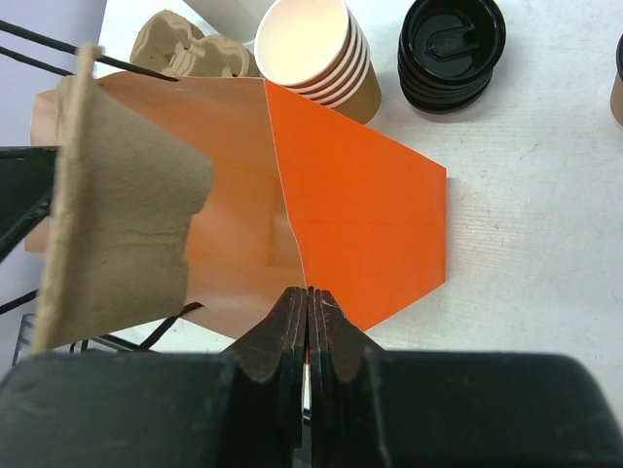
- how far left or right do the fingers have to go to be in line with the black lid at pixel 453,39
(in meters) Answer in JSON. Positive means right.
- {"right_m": 0.134}
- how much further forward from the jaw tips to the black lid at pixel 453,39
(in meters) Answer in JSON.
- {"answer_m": 0.277}
